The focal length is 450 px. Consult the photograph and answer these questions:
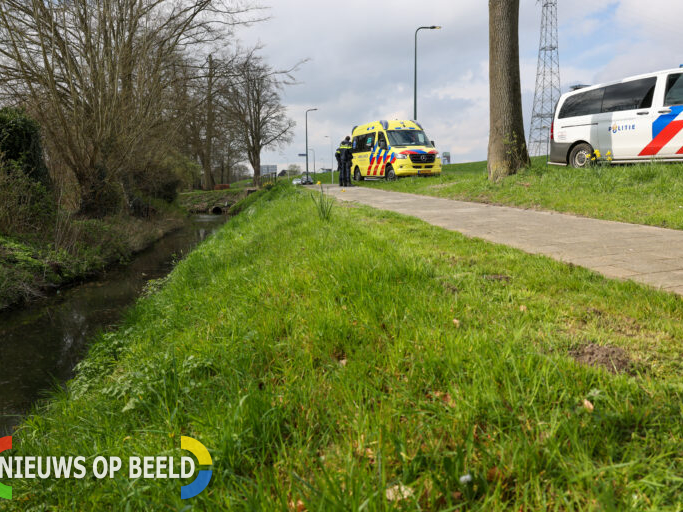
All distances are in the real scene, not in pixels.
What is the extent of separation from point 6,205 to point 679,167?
1389 cm

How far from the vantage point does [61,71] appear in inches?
532

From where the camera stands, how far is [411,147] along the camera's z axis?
19.5 m

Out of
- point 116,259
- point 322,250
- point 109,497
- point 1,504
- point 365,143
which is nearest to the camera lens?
point 109,497

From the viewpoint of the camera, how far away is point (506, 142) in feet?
36.3

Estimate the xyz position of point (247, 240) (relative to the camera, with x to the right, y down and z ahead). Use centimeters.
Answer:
(-187, -31, 903)

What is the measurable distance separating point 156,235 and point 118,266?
5960 mm

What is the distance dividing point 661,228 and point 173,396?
5.88 m

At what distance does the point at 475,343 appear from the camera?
226 centimetres

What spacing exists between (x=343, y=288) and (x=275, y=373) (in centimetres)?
103

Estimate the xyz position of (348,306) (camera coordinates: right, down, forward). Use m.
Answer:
(0.05, 0.35, 3.17)

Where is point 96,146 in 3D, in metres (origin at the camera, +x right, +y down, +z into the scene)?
(-7.74, -3.46, 14.45)

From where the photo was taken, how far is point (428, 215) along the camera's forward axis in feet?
26.2

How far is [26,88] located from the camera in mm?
13643

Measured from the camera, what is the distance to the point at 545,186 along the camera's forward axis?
9.12 m

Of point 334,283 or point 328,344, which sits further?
point 334,283

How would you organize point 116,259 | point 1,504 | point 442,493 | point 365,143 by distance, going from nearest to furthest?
point 442,493 < point 1,504 < point 116,259 < point 365,143

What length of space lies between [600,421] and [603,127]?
1096cm

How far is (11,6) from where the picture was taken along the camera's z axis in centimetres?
1226

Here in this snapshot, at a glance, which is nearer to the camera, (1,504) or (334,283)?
(1,504)

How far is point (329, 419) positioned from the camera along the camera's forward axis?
2009 millimetres

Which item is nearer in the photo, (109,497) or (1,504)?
(109,497)

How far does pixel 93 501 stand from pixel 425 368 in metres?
1.55
